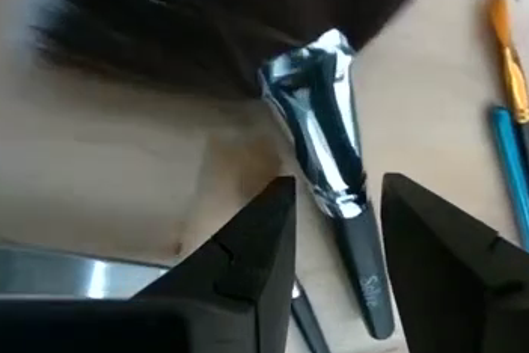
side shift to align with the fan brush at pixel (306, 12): Left: 0.008 metres.
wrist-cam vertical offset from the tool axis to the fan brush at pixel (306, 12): Up: 0.041 metres.
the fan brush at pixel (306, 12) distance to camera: 0.088 metres.
